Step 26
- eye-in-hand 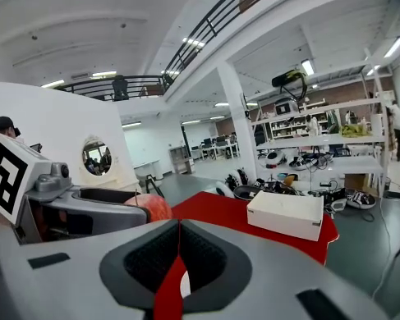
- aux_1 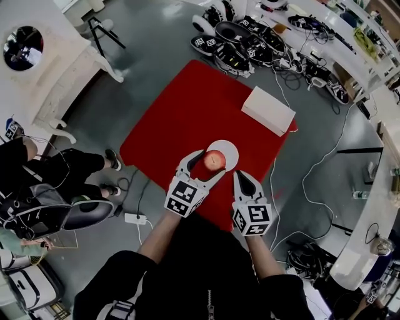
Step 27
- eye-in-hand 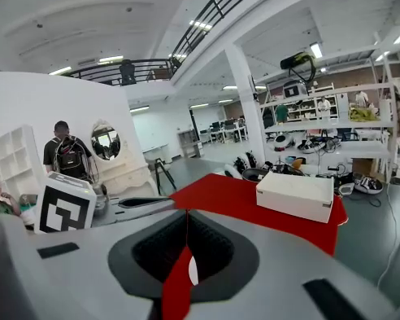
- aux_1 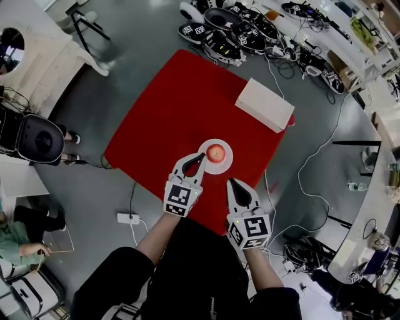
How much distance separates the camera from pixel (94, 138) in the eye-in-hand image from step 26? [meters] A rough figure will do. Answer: About 1.5 m.
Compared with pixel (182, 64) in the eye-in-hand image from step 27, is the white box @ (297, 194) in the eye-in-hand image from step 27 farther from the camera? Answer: Nope.
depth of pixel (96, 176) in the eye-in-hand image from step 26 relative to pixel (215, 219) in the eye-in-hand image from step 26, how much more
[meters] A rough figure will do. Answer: About 0.9 m.
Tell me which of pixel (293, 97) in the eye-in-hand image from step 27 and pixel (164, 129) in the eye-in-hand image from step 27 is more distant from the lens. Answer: Pixel (164, 129) in the eye-in-hand image from step 27.
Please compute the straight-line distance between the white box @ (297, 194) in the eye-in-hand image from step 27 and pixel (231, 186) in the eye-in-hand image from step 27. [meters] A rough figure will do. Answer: About 0.3 m.
